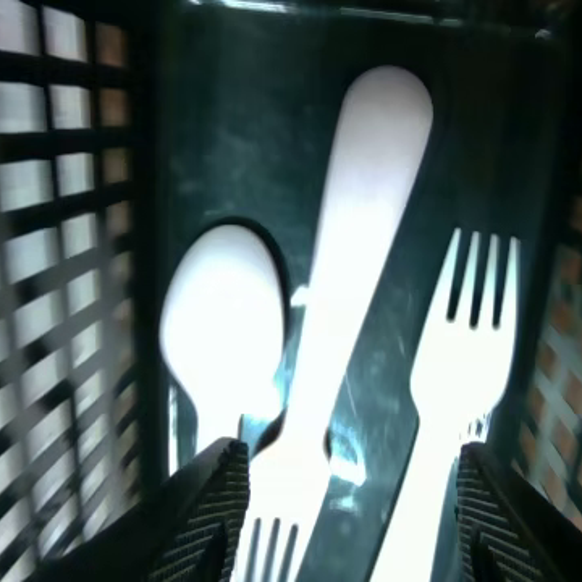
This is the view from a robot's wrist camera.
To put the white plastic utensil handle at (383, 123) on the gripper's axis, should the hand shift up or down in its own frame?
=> up
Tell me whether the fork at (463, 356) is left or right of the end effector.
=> right
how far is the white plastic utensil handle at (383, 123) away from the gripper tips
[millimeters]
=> 81
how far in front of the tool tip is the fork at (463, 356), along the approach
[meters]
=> 0.054
